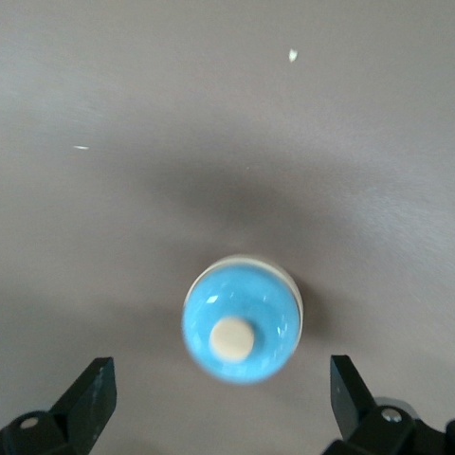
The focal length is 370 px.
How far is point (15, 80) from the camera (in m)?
0.208
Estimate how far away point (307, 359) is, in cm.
19.9
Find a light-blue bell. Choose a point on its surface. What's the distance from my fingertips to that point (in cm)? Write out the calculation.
Where the fingertips would meet: pixel (222, 362), depth ≈ 16.4 cm
Light-blue bell: pixel (243, 310), depth ≈ 16.8 cm
Ahead = object depth - fingertip depth = 16.8 - 16.4 = 0.4 cm
Right of the fingertips ≈ 0.9 cm
Down from the fingertips ≈ -2.3 cm
Distance = √(ahead² + right² + down²) = √(0.4² + 0.9² + (-2.3)²) = 2.5 cm
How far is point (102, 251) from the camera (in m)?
0.210
